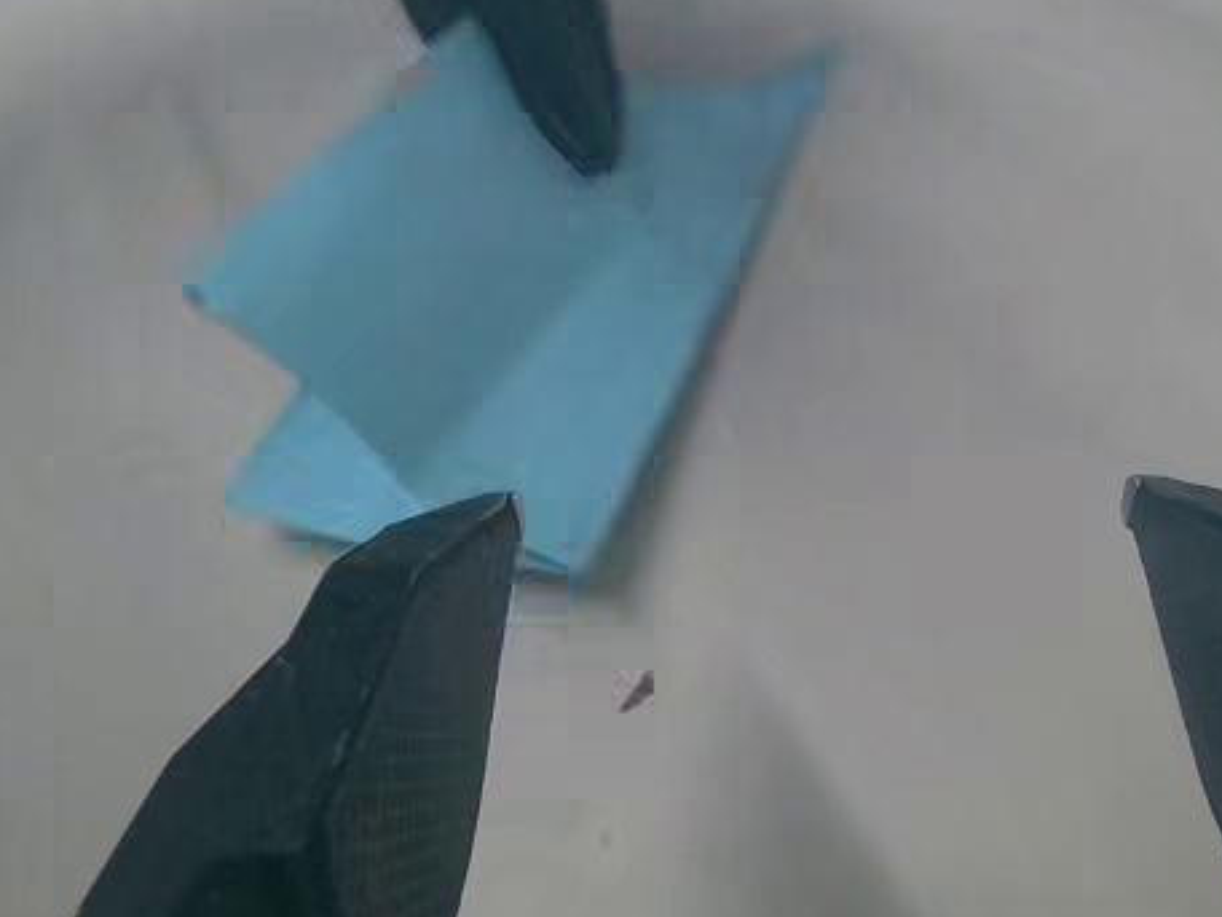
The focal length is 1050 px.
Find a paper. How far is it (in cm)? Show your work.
Pixel: (491, 320)
Opposite edges: (309, 172), (695, 365)
Size in the image = sqrt((695 - 309)^2 + (365 - 172)^2) = 432 px
True size ≈ 7.4 cm
Depth = focal length * true size / size in the image = 1050 * 7.4 / 432 = 18.0 cm
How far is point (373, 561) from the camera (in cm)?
7.9
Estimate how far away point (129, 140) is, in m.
0.261
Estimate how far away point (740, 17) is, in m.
0.245
